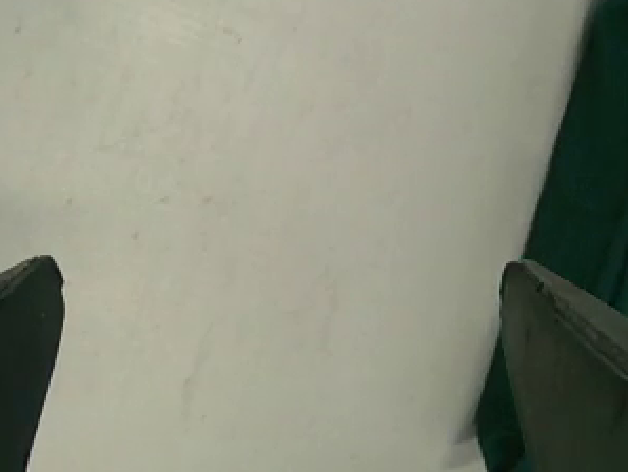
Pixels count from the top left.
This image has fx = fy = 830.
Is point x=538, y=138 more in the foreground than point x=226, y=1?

no

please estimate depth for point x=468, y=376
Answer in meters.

Roughly 0.593 m from the viewpoint.

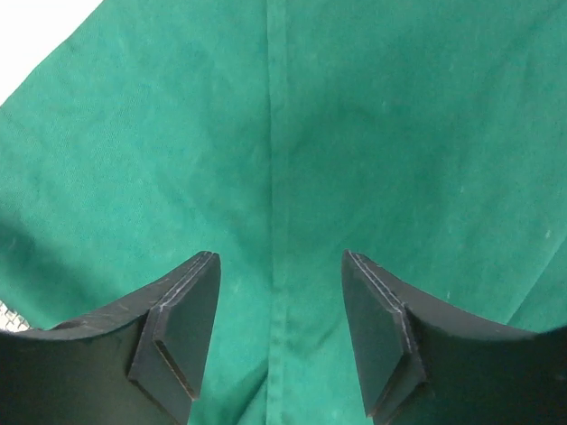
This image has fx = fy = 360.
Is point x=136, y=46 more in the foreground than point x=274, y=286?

yes

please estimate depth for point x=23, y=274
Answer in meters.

Roughly 0.194 m from the viewpoint.

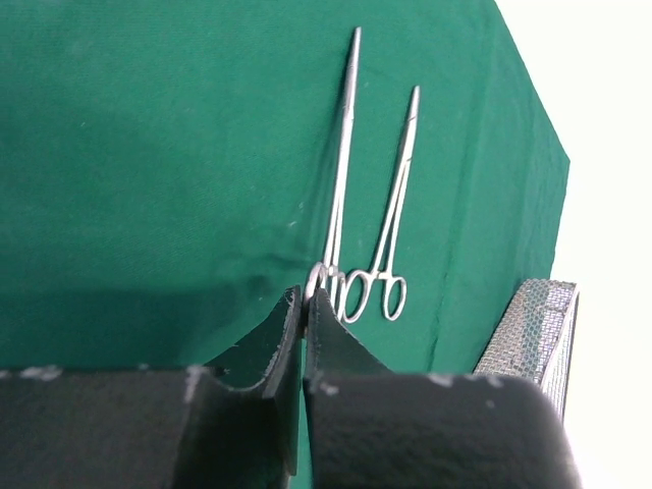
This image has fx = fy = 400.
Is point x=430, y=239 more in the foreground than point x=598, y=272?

yes

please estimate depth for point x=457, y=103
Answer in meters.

Roughly 0.284 m from the viewpoint.

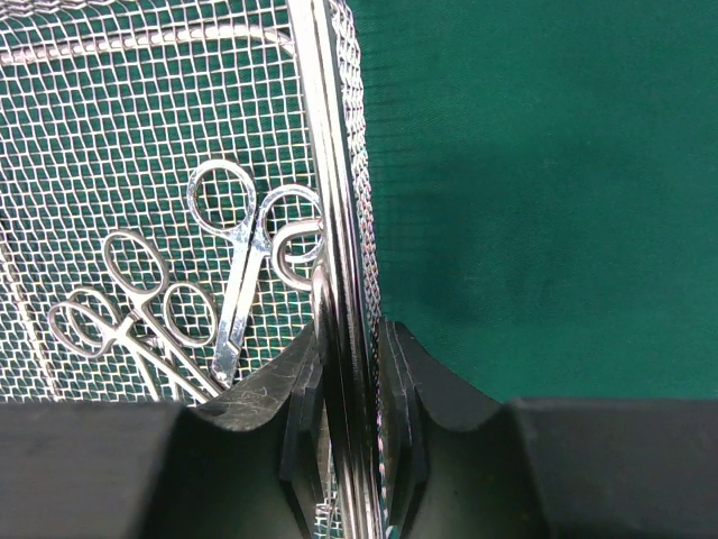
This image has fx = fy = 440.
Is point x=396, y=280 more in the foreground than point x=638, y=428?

no

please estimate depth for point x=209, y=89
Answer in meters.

Roughly 0.154 m from the viewpoint.

